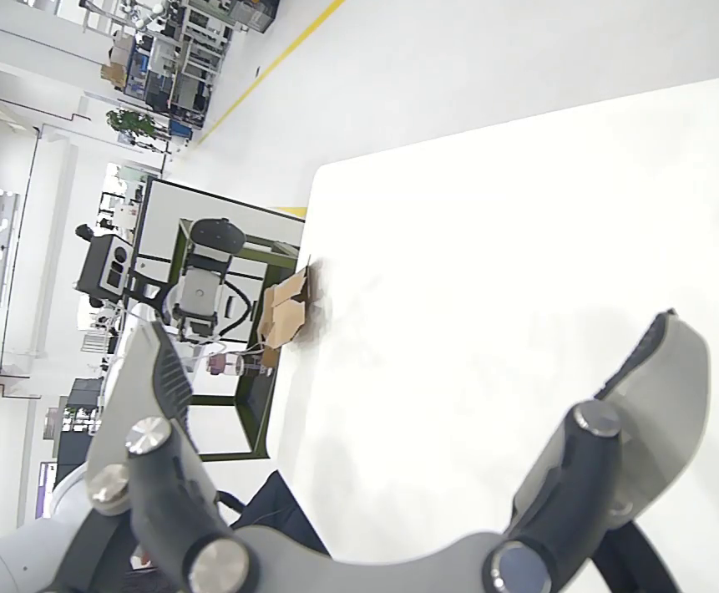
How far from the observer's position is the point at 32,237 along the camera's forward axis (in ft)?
17.57

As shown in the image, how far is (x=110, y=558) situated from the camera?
0.07 metres

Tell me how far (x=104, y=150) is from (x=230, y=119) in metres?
2.47

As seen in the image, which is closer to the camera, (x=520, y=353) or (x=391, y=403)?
(x=520, y=353)

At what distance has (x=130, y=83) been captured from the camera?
188.19 inches

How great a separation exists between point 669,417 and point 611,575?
1.42 inches

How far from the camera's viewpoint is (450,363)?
0.42 meters

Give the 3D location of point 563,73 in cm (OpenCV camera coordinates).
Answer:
(55.9, -62.3, 102.8)

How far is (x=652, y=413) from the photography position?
0.229 ft

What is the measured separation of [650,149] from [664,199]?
0.04 meters

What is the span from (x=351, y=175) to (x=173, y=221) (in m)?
1.25

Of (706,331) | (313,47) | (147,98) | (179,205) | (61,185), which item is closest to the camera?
(706,331)

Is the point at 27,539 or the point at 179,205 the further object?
the point at 179,205

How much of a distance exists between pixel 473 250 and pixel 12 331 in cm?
682.9

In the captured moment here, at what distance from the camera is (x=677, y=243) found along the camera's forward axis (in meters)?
0.25

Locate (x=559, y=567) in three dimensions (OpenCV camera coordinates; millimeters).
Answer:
(30, 41, 56)

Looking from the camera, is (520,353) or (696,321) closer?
(696,321)

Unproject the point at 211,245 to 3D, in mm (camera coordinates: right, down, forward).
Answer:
(-170, -61, 460)

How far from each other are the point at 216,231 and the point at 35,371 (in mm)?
6309

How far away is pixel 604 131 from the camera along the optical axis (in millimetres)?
300

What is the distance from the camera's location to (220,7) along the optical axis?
370.7 centimetres

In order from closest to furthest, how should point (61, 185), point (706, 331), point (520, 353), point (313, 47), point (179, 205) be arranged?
point (706, 331), point (520, 353), point (179, 205), point (313, 47), point (61, 185)

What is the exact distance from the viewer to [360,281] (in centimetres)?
59.6
